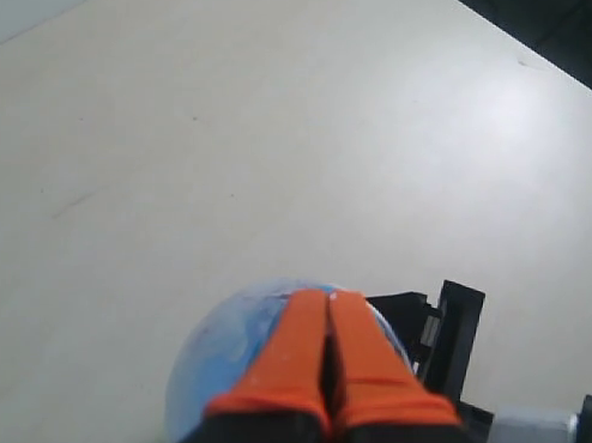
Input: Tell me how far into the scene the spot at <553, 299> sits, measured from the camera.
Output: 43.2 cm
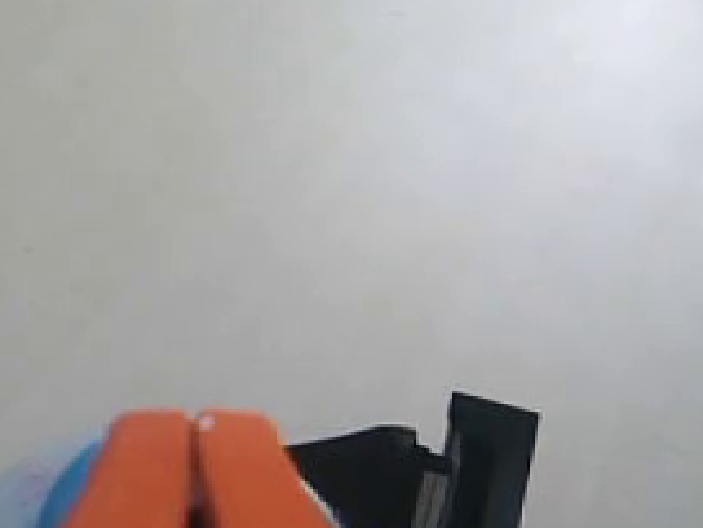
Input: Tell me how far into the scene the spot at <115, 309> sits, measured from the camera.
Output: 43.8 cm
